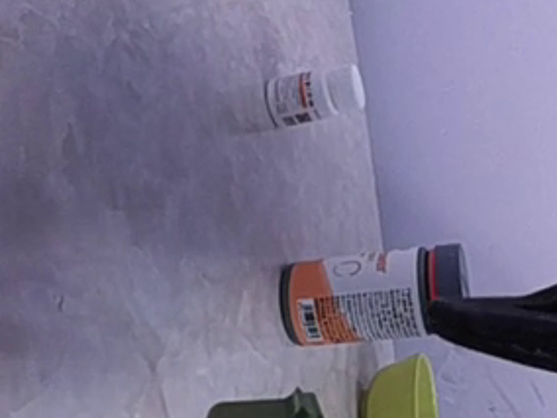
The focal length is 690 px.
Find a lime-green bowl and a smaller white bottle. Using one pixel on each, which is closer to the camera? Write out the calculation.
Lime-green bowl: pixel (403, 407), depth ≈ 52.8 cm
Smaller white bottle: pixel (306, 97), depth ≈ 43.2 cm
Comparison: 43.2 < 52.8
Answer: smaller white bottle
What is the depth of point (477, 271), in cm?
76.6
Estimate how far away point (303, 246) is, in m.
0.47
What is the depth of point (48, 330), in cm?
21.4
